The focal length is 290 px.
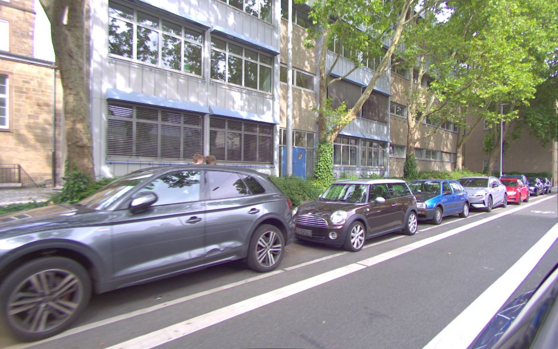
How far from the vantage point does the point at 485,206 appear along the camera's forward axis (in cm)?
1228

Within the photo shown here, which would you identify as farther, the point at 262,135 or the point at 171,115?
the point at 262,135

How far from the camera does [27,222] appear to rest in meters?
2.75

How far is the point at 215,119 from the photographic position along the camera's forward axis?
13.7m

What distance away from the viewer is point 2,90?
55.7ft

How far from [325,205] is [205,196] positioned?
10.2ft

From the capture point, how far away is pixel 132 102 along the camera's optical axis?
11269 millimetres

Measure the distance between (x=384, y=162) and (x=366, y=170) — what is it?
3.38 m

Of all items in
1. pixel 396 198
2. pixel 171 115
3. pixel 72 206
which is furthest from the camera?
pixel 171 115

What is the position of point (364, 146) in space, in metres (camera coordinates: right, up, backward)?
(6.99, 1.86, -22.50)

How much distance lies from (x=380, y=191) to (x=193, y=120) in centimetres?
1067

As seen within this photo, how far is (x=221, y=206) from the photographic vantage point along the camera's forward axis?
4008 mm

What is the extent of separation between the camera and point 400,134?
2711cm

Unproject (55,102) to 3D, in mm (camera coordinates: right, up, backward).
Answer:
(-13952, 4190, -18302)

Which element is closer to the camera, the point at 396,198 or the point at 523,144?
the point at 396,198

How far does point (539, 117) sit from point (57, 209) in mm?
38185

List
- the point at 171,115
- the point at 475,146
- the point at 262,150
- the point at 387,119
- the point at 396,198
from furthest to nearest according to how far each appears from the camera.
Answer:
the point at 475,146 → the point at 387,119 → the point at 262,150 → the point at 171,115 → the point at 396,198

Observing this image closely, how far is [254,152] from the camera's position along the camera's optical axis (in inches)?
596

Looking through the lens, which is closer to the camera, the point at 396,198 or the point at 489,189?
the point at 396,198

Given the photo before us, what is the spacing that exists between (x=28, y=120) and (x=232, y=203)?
65.2 ft

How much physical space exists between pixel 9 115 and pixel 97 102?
11099 millimetres

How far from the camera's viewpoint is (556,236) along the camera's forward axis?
23.1 feet

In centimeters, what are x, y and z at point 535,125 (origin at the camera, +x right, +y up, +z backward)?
(3024, 514, -3351)
